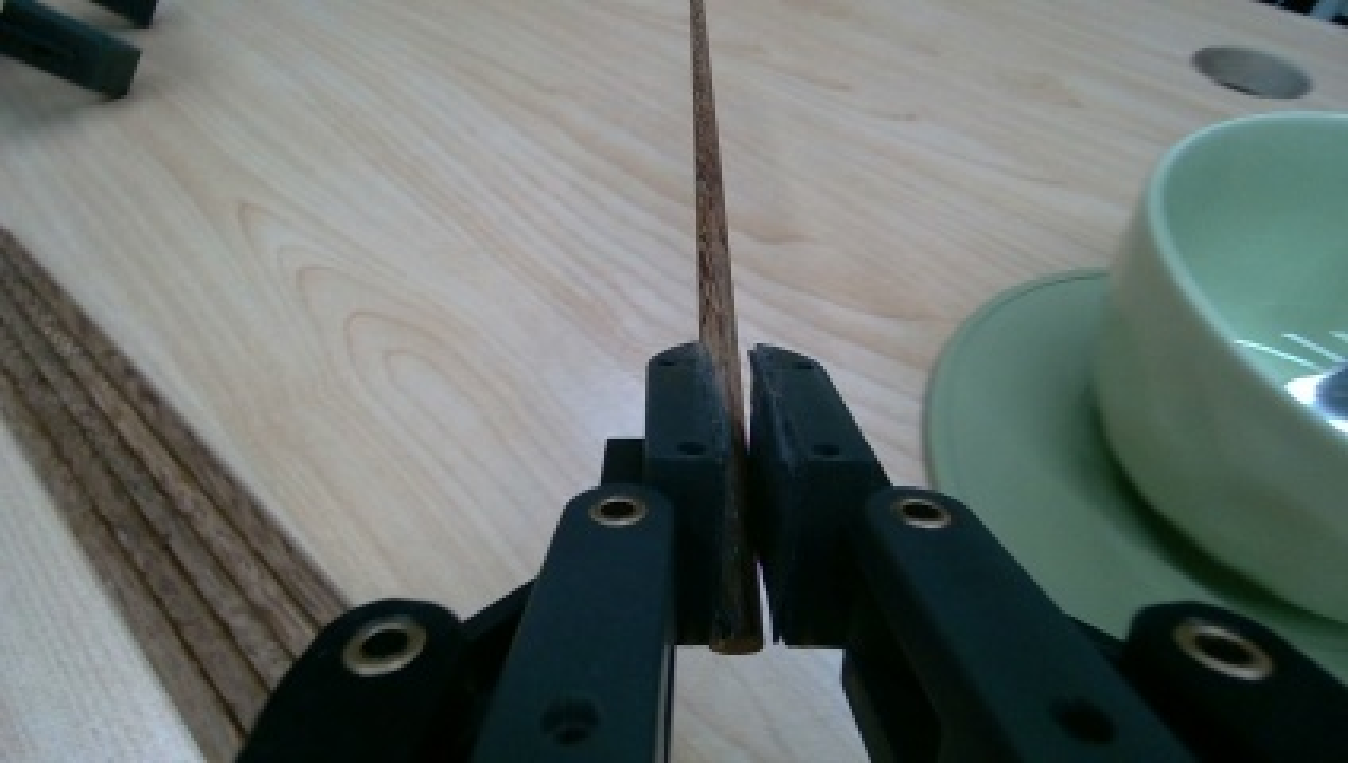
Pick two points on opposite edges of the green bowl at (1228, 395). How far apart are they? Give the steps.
Actual size ≈ 9.9 cm
Edge pixels: (1220, 122), (1220, 561)
Size in the image = 561 - 122 = 439 px
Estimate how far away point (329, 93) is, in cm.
29.2
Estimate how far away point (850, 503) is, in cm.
7.8
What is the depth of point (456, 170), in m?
0.259
